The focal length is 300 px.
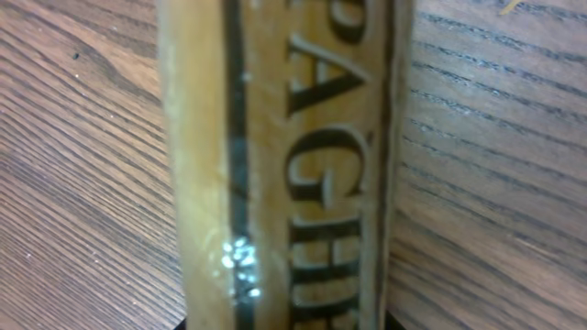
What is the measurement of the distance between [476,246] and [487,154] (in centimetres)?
3.1

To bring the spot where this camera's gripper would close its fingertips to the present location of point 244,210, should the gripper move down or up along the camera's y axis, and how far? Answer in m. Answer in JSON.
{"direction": "up", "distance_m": 0.026}

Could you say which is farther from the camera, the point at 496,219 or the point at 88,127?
the point at 88,127

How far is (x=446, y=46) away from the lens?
0.300 feet

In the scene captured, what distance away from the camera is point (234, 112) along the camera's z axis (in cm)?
5.5

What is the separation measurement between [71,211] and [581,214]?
0.200 meters

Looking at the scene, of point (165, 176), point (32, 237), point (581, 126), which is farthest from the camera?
point (32, 237)

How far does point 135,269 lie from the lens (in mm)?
137

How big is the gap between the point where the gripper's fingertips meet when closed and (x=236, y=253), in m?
0.041

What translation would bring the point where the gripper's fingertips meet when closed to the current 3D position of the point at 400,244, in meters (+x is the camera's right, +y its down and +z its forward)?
(0.039, -0.006, 0.010)

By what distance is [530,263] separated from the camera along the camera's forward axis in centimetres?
9.5

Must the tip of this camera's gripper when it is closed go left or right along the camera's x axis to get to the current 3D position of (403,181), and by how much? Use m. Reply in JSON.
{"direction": "right", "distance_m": 0.038}

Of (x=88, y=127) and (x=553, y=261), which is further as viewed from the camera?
(x=88, y=127)

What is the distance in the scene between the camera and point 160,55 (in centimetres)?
11.6

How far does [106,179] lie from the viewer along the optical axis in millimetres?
133

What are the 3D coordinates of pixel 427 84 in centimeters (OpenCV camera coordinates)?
(4.4, -2.5, 9.4)

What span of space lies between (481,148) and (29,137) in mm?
191

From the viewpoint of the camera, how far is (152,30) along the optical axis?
116 mm

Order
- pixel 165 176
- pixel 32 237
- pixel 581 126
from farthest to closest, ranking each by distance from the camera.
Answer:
pixel 32 237
pixel 165 176
pixel 581 126

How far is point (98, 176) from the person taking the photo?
13.4 centimetres

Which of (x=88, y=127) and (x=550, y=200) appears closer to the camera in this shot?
(x=550, y=200)

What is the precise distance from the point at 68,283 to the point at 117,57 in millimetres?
116

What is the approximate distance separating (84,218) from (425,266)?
0.490 ft

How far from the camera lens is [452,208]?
0.322ft

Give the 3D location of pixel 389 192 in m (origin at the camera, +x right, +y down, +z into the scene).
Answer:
(0.032, 0.009, 0.098)

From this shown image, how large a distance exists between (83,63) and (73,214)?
70 millimetres

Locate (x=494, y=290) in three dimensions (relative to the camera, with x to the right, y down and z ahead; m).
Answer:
(0.069, 0.043, 0.099)
